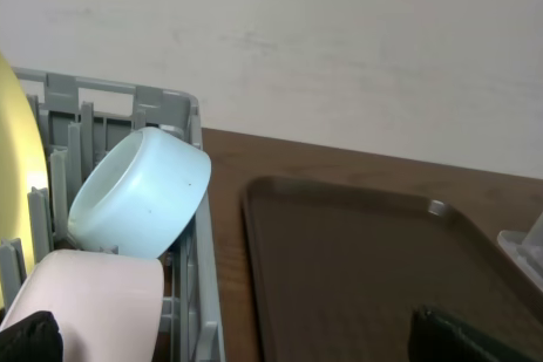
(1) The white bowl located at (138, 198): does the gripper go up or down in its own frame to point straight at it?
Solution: down
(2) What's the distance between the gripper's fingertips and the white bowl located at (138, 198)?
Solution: 15.5 cm
